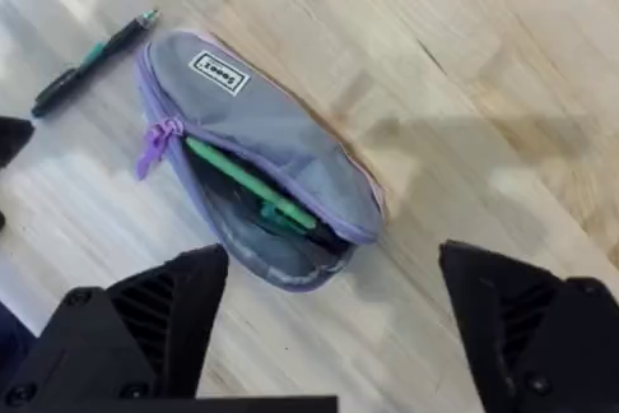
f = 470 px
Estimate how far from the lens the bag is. 32.0 centimetres.
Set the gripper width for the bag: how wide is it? 10.6 centimetres.
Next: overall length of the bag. 20.0 centimetres.
